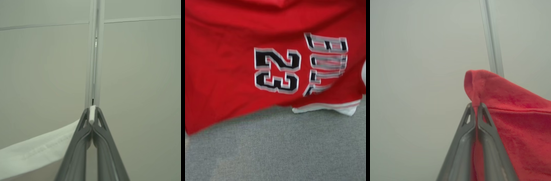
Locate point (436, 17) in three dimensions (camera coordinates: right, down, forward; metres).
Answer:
(-0.090, -0.281, 0.519)

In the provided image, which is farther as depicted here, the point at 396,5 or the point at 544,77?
the point at 544,77

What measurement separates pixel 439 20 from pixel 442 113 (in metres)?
0.364

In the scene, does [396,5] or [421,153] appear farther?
[421,153]

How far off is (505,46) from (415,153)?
1.917 feet

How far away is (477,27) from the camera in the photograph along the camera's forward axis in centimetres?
53.0

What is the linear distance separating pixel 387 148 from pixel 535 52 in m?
0.745

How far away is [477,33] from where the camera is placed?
1.749ft

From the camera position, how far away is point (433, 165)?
556 millimetres

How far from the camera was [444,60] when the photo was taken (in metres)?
0.554

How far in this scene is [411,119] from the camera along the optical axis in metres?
0.545

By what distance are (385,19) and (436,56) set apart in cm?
21.5

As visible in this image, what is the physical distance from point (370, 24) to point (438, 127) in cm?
44.9

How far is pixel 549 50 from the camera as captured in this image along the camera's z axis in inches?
21.24

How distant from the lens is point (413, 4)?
498 mm

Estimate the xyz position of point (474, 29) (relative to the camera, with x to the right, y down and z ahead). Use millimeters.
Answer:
(56, -247, 531)

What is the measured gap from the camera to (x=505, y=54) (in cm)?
53.0

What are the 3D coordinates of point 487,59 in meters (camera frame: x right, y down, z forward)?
(0.114, -0.131, 0.547)

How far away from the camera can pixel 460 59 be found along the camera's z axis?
1.821ft

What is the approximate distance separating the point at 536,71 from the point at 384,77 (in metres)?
0.635
